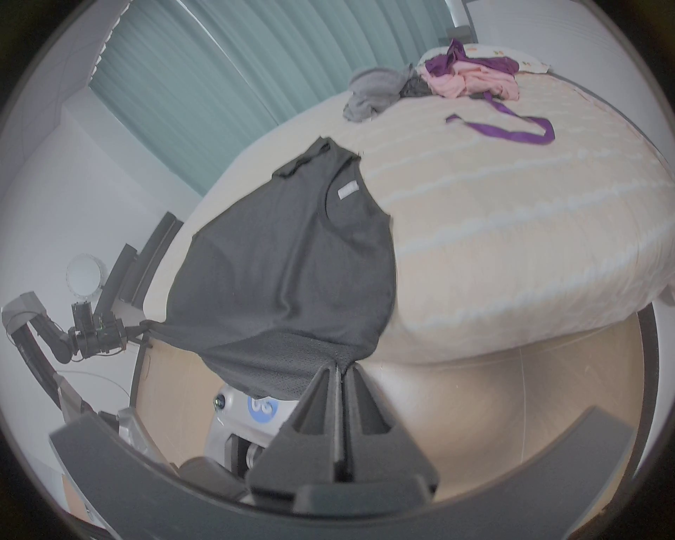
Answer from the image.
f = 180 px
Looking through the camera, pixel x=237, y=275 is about 276 millimetres away.
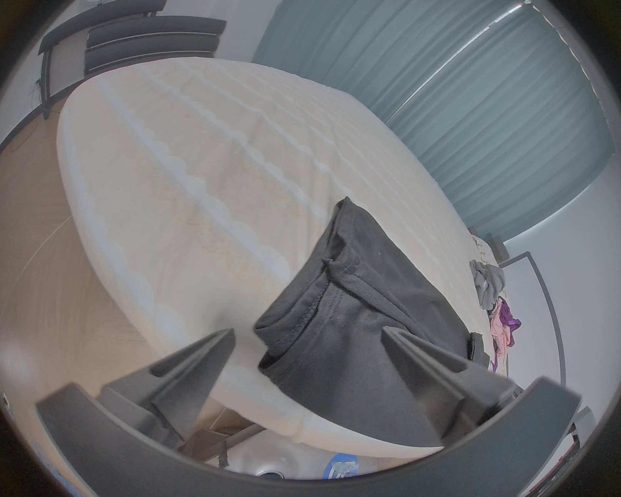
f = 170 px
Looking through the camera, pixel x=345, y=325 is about 128 millimetres away.
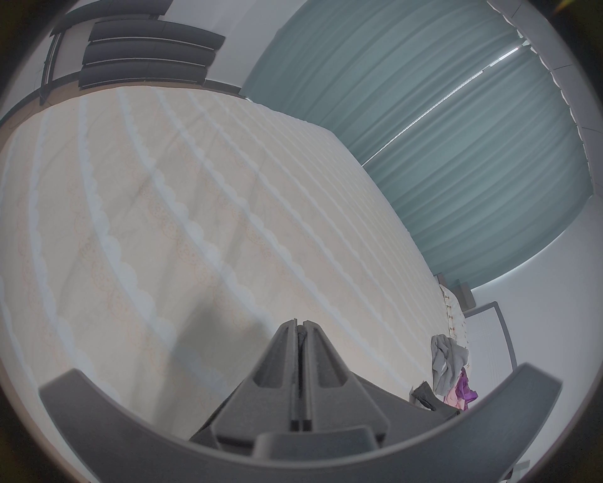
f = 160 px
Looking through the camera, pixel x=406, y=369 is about 274 millimetres away.
